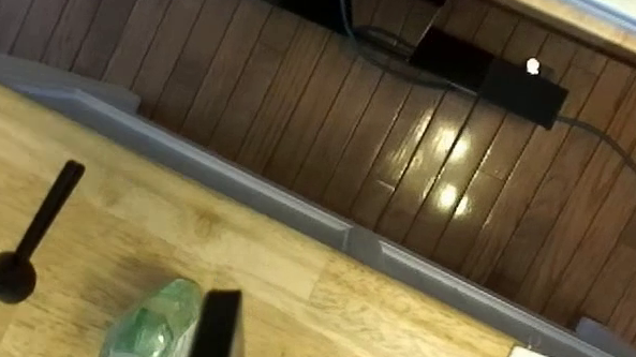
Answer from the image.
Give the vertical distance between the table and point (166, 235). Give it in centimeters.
0.0 cm

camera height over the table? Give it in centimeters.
54.0 cm

